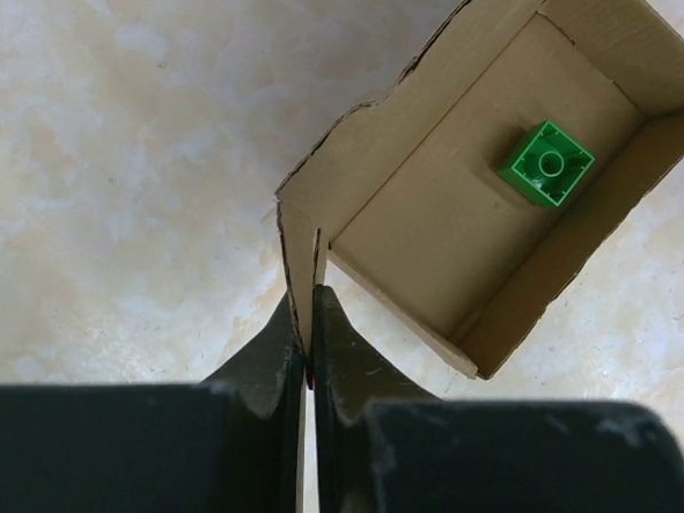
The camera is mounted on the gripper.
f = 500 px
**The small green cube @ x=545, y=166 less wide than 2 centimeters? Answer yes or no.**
no

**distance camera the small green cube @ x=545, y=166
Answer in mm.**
273

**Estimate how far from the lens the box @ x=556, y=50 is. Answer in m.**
0.274

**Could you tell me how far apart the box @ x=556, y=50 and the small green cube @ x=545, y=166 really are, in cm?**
6.5

